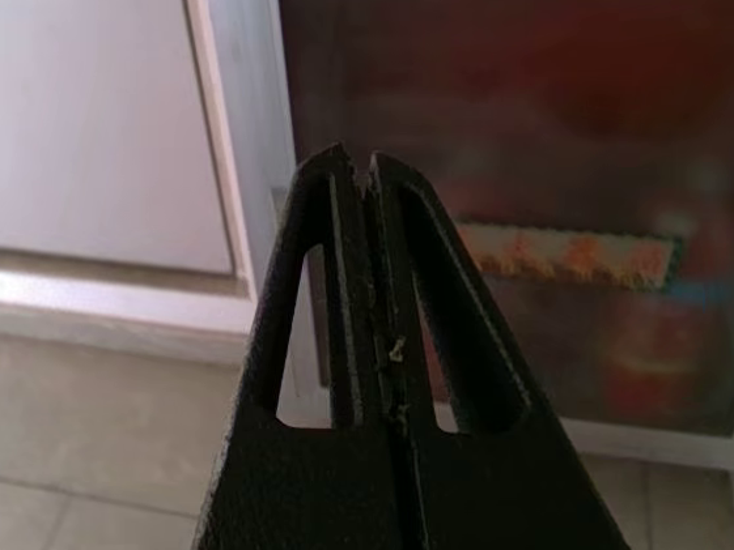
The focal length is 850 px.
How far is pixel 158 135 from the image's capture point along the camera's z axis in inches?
48.47

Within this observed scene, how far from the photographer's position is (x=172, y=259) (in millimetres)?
1431

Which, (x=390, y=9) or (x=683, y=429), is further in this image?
(x=683, y=429)

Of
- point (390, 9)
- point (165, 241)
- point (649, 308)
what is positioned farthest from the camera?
point (165, 241)

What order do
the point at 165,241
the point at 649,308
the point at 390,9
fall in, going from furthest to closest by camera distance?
the point at 165,241
the point at 649,308
the point at 390,9

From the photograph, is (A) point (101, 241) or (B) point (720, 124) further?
(A) point (101, 241)

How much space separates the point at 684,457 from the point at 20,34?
3.529 feet

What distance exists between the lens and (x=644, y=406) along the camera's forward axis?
1.156m

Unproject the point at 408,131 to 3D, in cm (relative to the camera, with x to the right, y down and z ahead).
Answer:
(4.1, -15.3, 89.3)

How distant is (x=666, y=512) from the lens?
1.346m

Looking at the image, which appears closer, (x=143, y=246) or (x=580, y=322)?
(x=580, y=322)

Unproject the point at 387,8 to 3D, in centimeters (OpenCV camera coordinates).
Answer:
(1.8, -25.3, 78.9)

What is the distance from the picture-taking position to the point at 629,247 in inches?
37.94

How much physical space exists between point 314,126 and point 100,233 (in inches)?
25.49

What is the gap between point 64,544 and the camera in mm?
1320

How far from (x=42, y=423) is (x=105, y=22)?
0.733 metres

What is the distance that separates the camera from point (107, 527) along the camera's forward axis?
1340 mm

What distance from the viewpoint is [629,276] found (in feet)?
3.260

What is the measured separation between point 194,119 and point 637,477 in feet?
2.843

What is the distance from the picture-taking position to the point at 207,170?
1271 mm

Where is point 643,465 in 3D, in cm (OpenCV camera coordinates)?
(42.1, 28.9, 139.7)

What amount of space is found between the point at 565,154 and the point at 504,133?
0.219ft

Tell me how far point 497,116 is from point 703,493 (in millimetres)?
790
